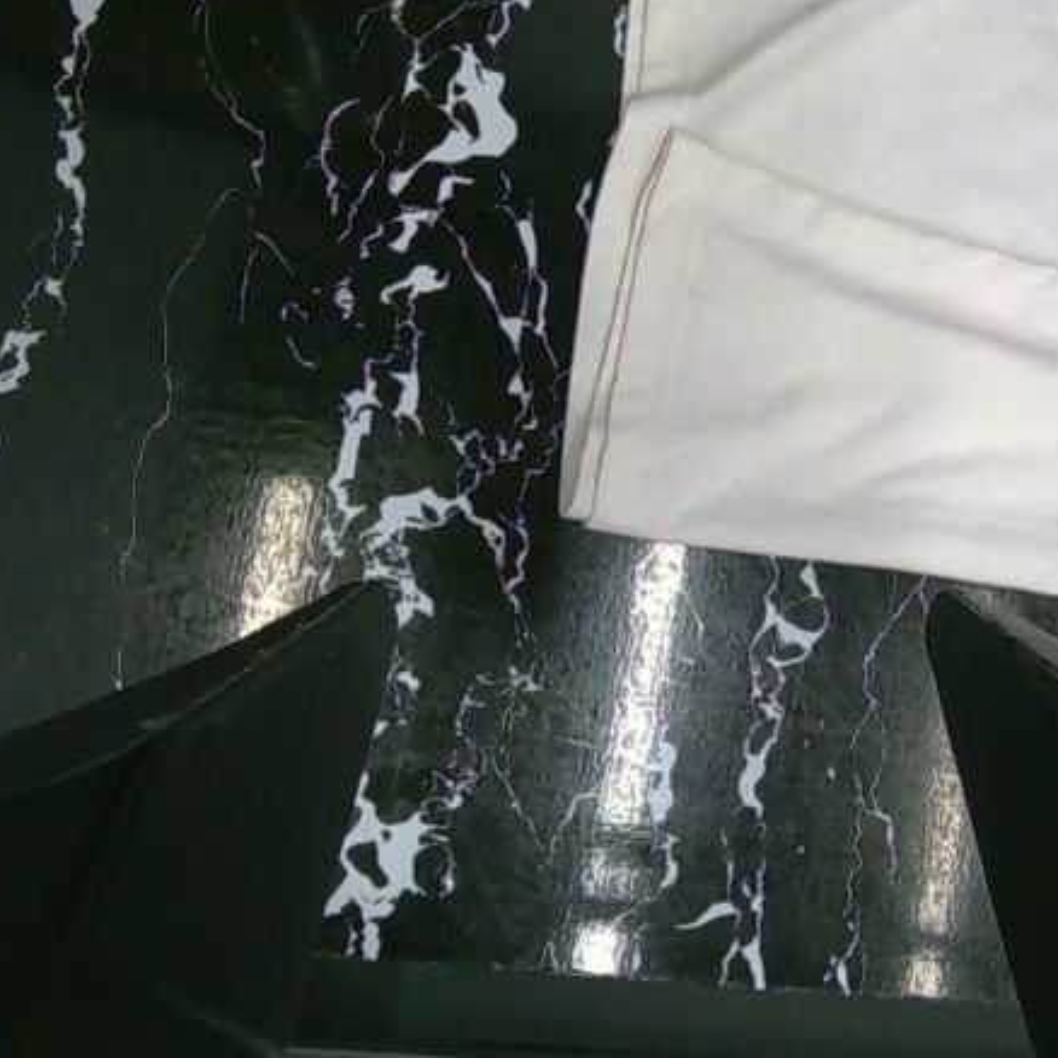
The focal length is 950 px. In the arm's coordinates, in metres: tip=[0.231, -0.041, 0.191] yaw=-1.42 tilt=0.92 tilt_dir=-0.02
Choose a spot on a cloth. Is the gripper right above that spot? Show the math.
Cloth: pixel (1015, 250)
Going straight down, the gripper lands at: (549, 560)
Gap right in the image ≈ 0.178 m
Gap up in the image ≈ 0.122 m
Image right, in the arm's axes = (cos(yaw), sin(yaw)) = (cos(-1.42), sin(-1.42)) = (0.150, -0.989)
Image up, in the arm's axes = (-sin(yaw), cos(yaw)) = (0.989, 0.150)
Move = gap right × image right + gap up × image up = 0.178 × (0.150, -0.989) + 0.122 × (0.989, 0.150) = (0.147, -0.158) m
Target = tip + move = (0.231, -0.041) + (0.147, -0.158) = (0.378, -0.199) m
Length of the move = √(0.147² + (-0.158)²) = 0.216 m
Lined up (within 0.02 m)? 0.216 ≥ 0.02, so no
